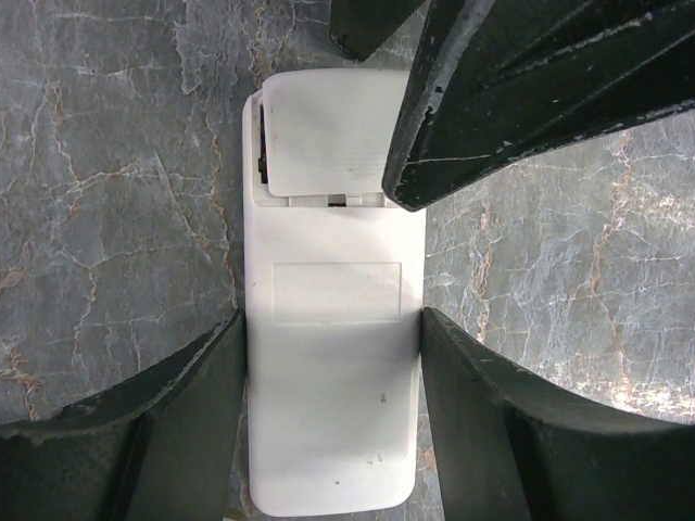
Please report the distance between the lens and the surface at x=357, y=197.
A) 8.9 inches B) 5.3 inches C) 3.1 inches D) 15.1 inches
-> B
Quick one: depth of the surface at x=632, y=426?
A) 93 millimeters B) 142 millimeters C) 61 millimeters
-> C
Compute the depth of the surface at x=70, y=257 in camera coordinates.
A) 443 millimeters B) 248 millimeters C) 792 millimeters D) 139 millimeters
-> D
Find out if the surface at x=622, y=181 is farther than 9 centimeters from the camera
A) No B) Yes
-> B
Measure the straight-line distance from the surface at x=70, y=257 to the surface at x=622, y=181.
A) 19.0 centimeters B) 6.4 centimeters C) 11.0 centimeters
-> A
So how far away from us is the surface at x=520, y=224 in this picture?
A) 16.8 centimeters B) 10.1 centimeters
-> A
